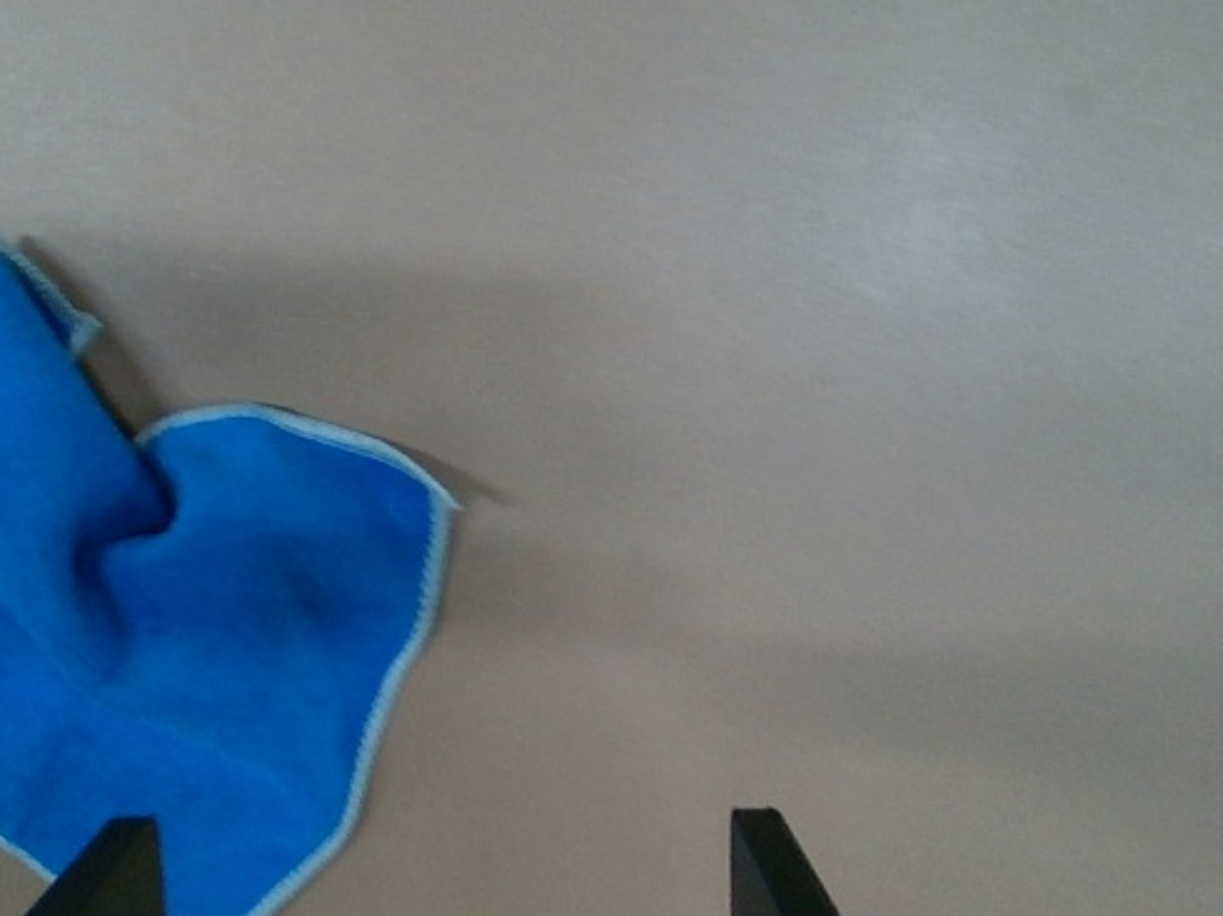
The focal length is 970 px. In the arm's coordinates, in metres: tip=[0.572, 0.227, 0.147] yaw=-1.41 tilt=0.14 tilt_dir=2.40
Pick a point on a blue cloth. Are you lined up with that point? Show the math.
Blue cloth: at (78, 620)
Spot straight below the gripper: (528, 562)
Offset right in the picture ≈ -0.128 m
Offset up in the picture ≈ -0.006 m
Picture right, in the arm's axes = (cos(yaw), sin(yaw)) = (cos(-1.41), sin(-1.41)) = (0.160, -0.987)
Picture up, in the arm's axes = (-sin(yaw), cos(yaw)) = (0.987, 0.160)
Move = offset right × picture right + offset up × picture up = -0.128 × (0.160, -0.987) + (-0.006) × (0.987, 0.160) = (-0.026, 0.125) m
Goal = tip + move = (0.572, 0.227) + (-0.026, 0.125) = (0.546, 0.352) m
Distance to move = √((-0.026)² + 0.125²) = 0.128 m
Lined up (within 0.02 m)? 0.128 ≥ 0.02, so no
